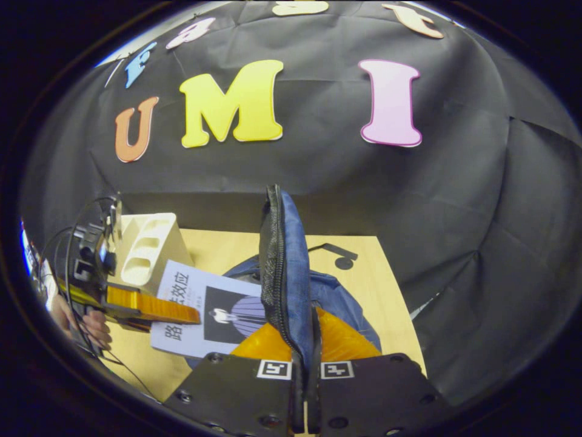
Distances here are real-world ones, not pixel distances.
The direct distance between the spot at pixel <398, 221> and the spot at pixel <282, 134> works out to 487 millimeters.
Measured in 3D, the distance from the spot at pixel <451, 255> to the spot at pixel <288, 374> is 858 millimeters.
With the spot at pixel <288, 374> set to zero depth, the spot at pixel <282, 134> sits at 473 millimeters.
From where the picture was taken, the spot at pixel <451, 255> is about 603 millimeters away.
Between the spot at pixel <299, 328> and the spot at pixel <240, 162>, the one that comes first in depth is the spot at pixel <299, 328>.
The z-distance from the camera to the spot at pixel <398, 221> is 612 millimeters.
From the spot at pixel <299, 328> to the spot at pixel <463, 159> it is 715 millimeters.
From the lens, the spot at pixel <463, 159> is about 439 millimeters away.
